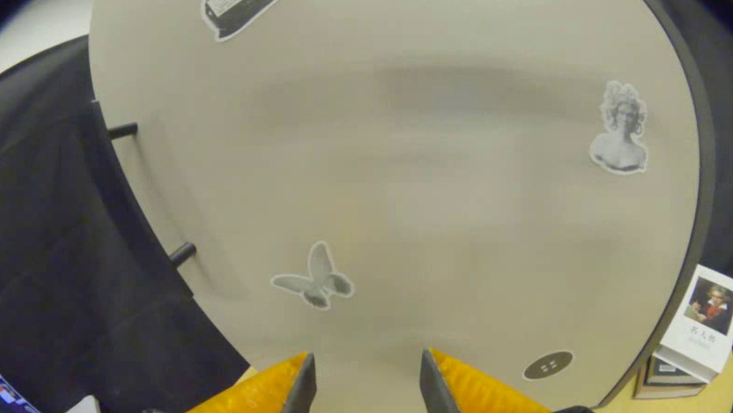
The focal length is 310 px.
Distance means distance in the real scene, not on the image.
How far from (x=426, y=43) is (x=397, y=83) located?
0.02 metres

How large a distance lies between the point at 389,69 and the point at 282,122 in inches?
1.72

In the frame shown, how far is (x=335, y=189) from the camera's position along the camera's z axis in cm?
11.2

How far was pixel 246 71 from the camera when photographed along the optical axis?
0.315 feet

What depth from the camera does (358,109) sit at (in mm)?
98

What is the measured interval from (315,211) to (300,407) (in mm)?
90

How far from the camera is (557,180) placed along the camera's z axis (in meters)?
0.10

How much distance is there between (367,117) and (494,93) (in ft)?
0.15

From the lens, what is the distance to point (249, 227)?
0.12m

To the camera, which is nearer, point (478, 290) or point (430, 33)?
point (430, 33)

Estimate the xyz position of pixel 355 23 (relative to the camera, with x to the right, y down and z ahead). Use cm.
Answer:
(-0.3, -7.2, 8.4)

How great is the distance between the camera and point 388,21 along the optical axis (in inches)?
3.26

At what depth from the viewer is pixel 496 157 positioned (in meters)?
0.10

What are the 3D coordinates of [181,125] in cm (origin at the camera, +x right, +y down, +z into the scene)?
(-7.9, -4.3, 10.8)

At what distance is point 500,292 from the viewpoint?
121 millimetres

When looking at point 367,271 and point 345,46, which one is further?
point 367,271

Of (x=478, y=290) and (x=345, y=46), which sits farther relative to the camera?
(x=478, y=290)

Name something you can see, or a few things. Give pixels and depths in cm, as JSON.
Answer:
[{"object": "cabinet door", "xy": [414, 160], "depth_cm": 10.3}]
